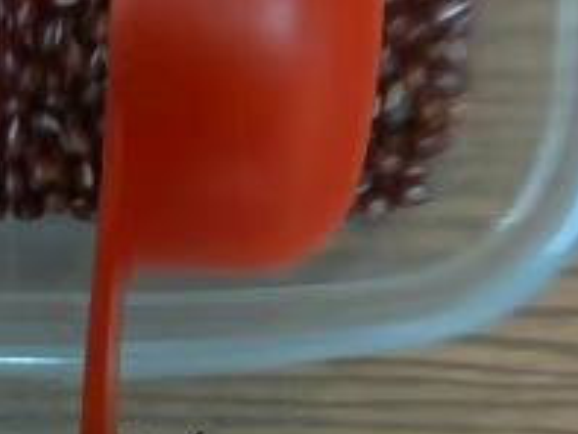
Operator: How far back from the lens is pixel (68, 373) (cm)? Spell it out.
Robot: Twenty-two centimetres.
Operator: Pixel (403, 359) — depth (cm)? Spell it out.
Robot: Twenty-four centimetres.
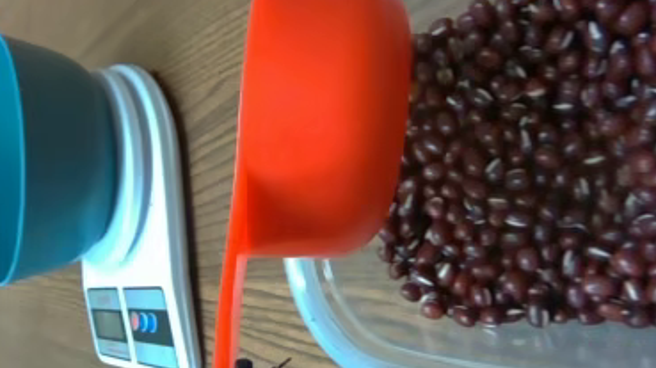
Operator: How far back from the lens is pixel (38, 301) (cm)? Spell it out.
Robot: Sixty-three centimetres.
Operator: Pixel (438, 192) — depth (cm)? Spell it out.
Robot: Eighteen centimetres.
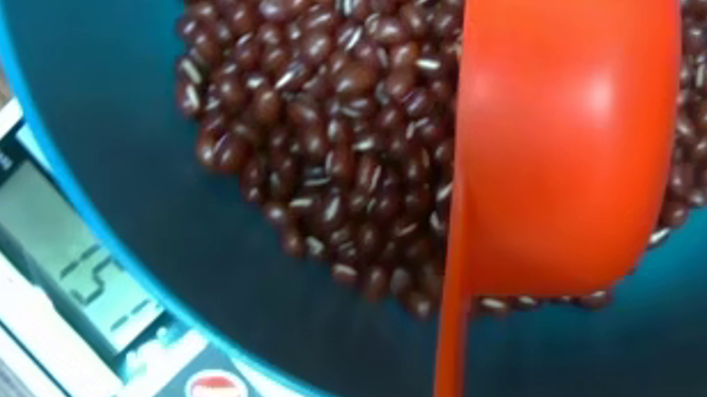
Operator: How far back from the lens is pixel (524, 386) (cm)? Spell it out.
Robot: Twelve centimetres.
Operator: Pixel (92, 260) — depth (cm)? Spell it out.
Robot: Twenty centimetres.
